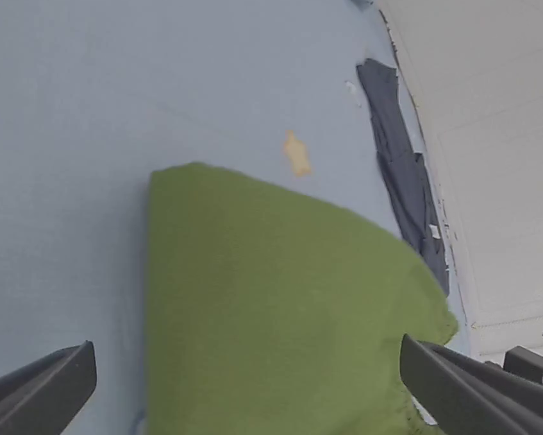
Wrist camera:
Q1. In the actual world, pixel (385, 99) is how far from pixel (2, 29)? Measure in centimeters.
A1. About 58.4 cm.

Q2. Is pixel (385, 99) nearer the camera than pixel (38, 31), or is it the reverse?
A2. That would be pixel (38, 31).

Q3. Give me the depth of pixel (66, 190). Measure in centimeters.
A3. Looks like 11.0 cm.

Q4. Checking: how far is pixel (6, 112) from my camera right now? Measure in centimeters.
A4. The camera is 9.4 cm from pixel (6, 112).

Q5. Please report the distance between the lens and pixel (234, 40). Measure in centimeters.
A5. Approximately 22.9 cm.

